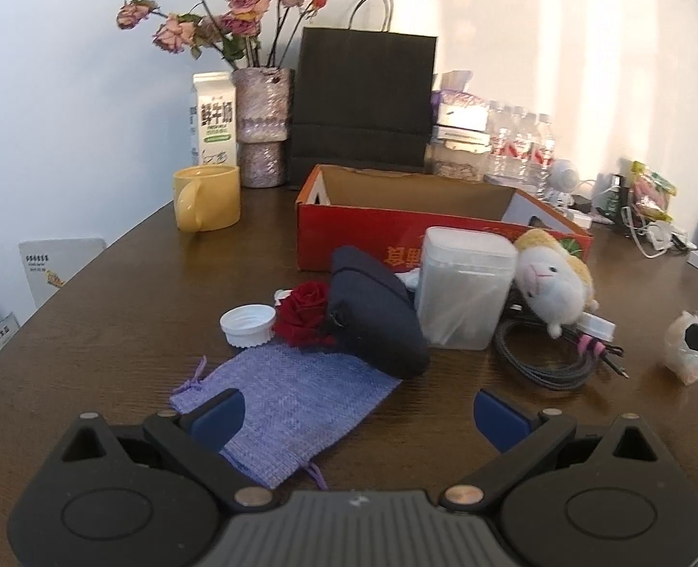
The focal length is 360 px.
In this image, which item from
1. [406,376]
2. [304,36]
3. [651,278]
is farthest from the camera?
[304,36]

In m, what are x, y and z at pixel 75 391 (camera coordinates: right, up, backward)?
(-0.197, -0.073, -0.194)

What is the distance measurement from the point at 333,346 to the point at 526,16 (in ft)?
2.842

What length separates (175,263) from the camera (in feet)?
1.237

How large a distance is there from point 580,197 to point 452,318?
78.0 cm

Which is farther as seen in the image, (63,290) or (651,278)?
(651,278)

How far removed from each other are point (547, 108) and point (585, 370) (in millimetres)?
745

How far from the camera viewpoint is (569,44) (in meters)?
0.615

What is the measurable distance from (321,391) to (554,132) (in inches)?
33.69

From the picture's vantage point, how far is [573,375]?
8.85 inches

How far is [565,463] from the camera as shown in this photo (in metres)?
0.076

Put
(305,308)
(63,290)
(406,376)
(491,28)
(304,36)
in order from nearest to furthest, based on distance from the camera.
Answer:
(406,376)
(305,308)
(63,290)
(304,36)
(491,28)

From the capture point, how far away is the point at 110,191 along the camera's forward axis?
30.98 inches

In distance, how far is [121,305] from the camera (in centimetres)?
29.5

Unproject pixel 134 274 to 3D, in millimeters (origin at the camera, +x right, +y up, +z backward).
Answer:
(-238, 13, -350)

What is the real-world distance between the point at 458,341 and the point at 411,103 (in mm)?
516

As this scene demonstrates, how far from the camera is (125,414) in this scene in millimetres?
186

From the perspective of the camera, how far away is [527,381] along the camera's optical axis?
238 mm

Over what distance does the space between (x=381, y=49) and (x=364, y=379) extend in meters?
0.608

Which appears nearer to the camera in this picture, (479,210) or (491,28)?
(479,210)

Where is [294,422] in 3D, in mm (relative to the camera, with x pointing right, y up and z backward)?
(-31, -78, -192)

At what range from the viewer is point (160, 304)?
0.992ft

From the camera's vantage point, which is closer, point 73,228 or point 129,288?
point 129,288
